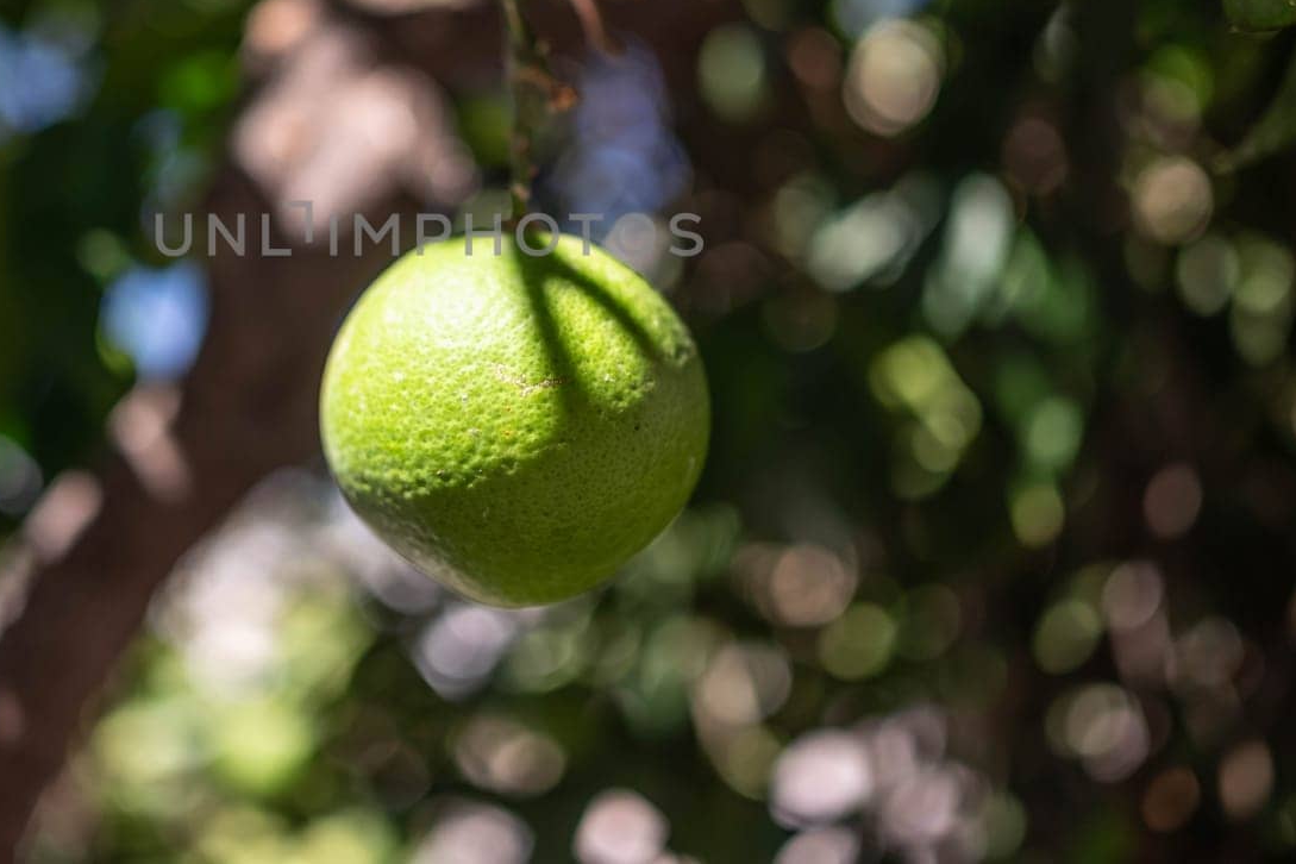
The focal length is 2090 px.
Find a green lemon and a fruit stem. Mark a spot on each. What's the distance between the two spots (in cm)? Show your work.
Green lemon: pixel (515, 415), depth ≈ 34.0 cm
Fruit stem: pixel (520, 100), depth ≈ 35.9 cm
Gap across the image ≈ 5.2 cm
Depth gap = 35.9 - 34.0 = 1.9 cm
Total distance = √(gap across the image² + depth gap²) = √(5.2² + 1.9²) = 5.5 cm
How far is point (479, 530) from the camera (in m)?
0.341
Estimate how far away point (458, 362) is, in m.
0.346
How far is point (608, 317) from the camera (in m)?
0.352
